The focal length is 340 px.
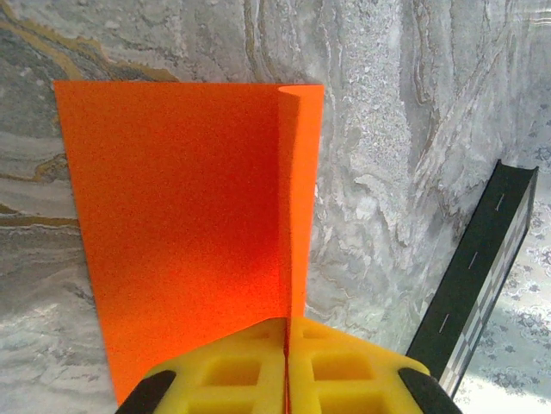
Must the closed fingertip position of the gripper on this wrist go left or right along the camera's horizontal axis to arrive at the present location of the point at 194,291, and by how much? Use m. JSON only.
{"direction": "left", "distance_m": 0.031}

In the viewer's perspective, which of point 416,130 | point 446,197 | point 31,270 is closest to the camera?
point 31,270

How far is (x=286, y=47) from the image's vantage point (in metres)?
0.121

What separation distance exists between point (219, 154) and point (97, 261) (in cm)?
4.7

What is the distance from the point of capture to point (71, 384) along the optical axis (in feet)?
0.327

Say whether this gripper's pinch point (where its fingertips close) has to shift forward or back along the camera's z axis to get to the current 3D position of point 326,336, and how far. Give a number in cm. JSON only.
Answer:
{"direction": "back", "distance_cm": 1.7}

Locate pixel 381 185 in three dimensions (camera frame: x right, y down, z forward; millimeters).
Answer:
(63, -14, 209)

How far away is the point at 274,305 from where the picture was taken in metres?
0.146

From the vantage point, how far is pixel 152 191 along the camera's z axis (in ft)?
0.319

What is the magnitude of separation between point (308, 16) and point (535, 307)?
65.8cm

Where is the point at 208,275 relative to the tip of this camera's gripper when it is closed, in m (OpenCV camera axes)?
(-0.026, -0.011, 0.027)

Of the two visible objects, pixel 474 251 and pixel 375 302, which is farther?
pixel 474 251

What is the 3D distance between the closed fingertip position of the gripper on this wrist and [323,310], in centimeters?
11.6

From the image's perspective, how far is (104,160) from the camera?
0.283 ft

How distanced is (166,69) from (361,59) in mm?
98

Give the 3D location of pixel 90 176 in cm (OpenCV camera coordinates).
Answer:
(-4.8, -0.8, 8.5)

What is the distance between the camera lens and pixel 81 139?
0.081 m

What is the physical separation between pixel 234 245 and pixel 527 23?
395 mm

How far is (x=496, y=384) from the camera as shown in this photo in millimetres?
577

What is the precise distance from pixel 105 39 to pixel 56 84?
0.052ft

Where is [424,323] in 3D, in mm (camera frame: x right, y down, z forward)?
(166, 131, 383)

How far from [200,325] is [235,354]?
0.060 m

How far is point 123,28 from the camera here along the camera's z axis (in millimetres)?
82

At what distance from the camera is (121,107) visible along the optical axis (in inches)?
3.36

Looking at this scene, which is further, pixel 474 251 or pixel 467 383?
pixel 467 383

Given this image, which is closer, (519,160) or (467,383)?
(519,160)

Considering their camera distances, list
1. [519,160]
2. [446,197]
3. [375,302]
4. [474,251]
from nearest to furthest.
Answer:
1. [375,302]
2. [446,197]
3. [474,251]
4. [519,160]
